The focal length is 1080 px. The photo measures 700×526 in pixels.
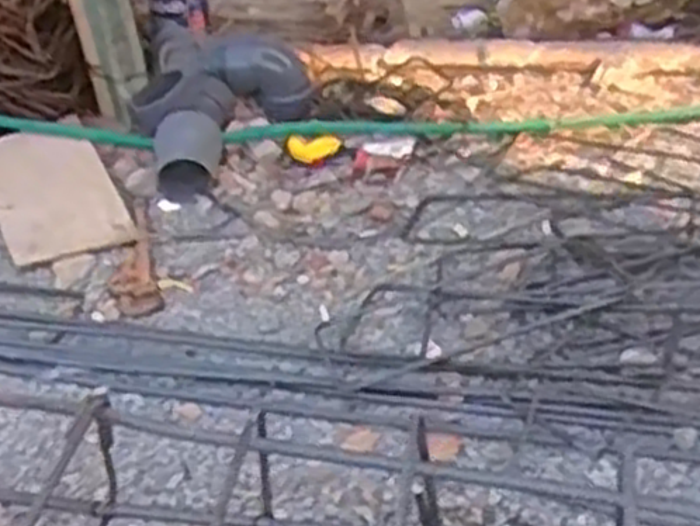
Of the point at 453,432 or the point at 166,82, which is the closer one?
the point at 453,432

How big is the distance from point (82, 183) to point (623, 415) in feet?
2.71

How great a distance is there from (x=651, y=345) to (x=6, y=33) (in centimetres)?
101.3

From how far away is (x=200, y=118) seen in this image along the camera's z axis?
160.0cm

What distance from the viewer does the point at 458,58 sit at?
1810 mm

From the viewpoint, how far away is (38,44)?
1.61 m

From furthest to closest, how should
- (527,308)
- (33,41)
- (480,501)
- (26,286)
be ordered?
1. (33,41)
2. (26,286)
3. (527,308)
4. (480,501)

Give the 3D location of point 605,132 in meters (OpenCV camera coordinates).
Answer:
(0.369, -0.189, 1.585)

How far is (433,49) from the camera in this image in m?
1.85

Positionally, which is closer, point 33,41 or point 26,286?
point 26,286

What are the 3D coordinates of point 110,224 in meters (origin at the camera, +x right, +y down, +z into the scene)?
(-0.330, -0.053, 1.471)

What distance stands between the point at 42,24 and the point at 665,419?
3.474 ft

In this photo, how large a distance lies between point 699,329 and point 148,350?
0.62 metres

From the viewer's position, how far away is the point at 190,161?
60.47 inches

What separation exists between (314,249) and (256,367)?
23.5 centimetres

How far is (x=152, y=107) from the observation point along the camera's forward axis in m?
1.59

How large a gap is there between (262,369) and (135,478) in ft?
0.64

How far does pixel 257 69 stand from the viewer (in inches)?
66.41

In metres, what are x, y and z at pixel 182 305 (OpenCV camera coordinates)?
(-0.210, 0.054, 1.346)

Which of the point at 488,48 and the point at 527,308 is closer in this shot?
the point at 527,308

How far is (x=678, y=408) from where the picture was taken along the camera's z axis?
1.11 meters

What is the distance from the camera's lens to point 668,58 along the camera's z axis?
1743 millimetres

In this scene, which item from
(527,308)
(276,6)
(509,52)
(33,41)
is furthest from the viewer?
(276,6)
